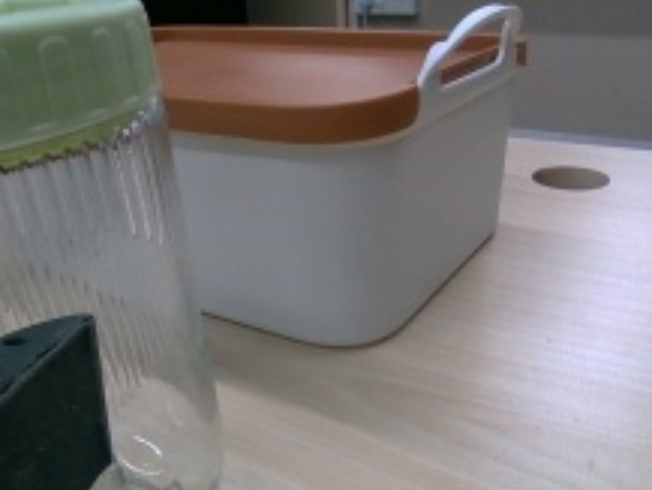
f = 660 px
In terms of depth, which comes first from the camera: the orange lid at (319, 112) or pixel (638, 172)? That's the orange lid at (319, 112).
